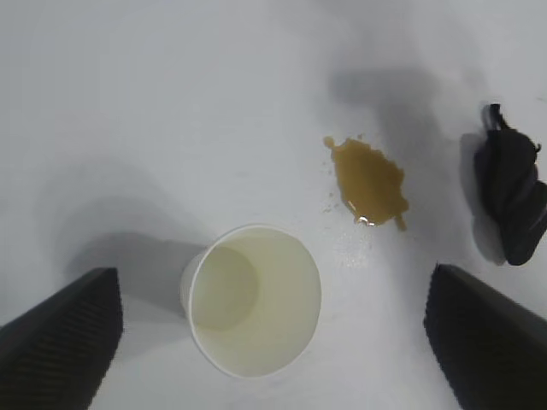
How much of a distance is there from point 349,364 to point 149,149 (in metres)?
0.19

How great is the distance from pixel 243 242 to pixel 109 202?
0.08 meters

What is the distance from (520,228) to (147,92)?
0.27m

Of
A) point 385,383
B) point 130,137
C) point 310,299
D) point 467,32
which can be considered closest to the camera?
point 310,299

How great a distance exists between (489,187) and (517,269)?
7.2 centimetres

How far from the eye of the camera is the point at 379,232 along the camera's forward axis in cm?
31.5

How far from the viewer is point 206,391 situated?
257 mm

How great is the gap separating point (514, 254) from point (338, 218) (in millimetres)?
134

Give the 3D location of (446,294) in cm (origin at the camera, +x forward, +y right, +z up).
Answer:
(11.2, 4.2, -2.5)

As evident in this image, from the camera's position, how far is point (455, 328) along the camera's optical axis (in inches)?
4.24

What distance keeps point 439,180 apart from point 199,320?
19.9cm

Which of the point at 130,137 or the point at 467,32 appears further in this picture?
the point at 467,32

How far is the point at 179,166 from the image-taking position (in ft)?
0.88

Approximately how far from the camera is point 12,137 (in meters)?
0.24

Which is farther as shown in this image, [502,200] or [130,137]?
[502,200]

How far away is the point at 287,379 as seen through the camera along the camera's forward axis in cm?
27.6

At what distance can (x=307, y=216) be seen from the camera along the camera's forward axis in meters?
0.30

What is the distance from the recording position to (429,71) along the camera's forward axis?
34.2 centimetres

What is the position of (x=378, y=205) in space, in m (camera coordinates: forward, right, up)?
(0.314, 0.070, -0.008)

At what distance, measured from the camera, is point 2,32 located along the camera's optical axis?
242mm

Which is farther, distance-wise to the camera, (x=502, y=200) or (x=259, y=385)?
(x=502, y=200)

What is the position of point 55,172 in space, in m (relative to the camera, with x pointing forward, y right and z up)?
(0.243, -0.122, 0.012)

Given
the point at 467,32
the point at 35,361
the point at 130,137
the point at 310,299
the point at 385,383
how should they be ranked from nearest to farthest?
the point at 35,361 < the point at 310,299 < the point at 130,137 < the point at 385,383 < the point at 467,32
